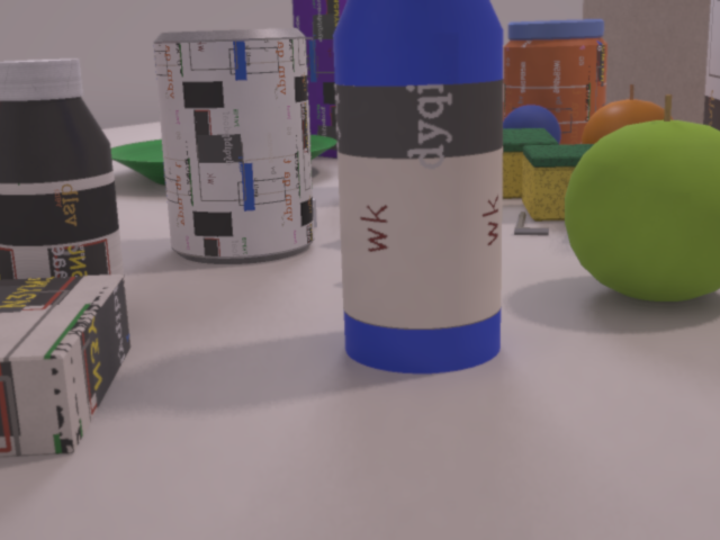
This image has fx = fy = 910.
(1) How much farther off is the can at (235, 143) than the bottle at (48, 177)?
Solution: ~107 millimeters
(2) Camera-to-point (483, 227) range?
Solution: ~287 millimeters
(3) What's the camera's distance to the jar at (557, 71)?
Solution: ~723 millimeters
